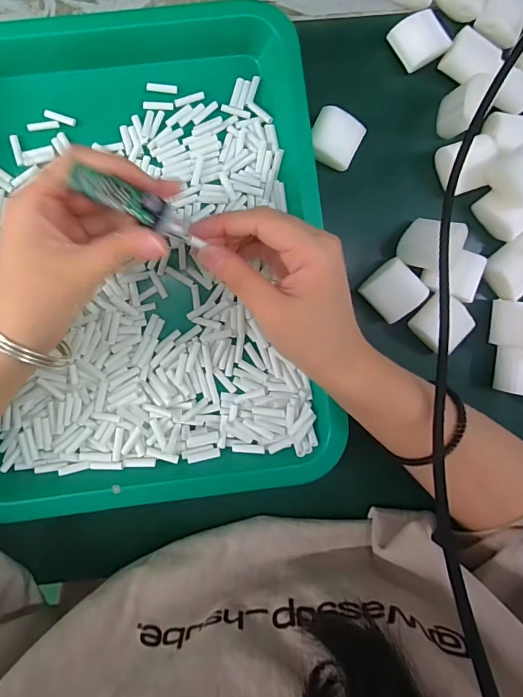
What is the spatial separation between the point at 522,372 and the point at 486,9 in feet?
0.870

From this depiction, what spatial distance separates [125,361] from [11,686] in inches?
6.61

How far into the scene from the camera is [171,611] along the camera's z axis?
0.897 ft

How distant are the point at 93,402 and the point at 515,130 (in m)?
0.356

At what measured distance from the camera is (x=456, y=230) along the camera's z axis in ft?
0.967

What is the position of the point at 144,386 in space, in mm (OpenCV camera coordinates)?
(-85, 23, 291)

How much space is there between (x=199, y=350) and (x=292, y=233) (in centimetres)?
12.0

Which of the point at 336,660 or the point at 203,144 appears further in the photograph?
the point at 203,144

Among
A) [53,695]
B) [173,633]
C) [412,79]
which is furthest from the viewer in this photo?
[412,79]

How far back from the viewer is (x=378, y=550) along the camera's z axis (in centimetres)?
31.6

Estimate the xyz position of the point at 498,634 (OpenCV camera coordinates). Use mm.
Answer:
(107, 127, 239)

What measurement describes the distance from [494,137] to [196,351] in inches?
10.38

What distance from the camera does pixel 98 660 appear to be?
0.800ft

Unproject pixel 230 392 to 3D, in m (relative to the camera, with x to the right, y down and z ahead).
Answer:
(-0.025, 0.027, 0.308)

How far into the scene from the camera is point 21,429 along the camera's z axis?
0.281 metres

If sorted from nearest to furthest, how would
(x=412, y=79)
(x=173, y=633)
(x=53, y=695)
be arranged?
(x=53, y=695) < (x=173, y=633) < (x=412, y=79)

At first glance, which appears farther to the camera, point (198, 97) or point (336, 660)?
point (198, 97)

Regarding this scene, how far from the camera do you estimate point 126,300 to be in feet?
0.924

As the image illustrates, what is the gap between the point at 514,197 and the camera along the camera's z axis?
30.0cm

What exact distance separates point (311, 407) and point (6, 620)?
0.239 metres

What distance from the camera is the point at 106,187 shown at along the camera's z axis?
166mm

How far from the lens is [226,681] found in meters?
0.233

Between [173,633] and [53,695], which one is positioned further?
[173,633]
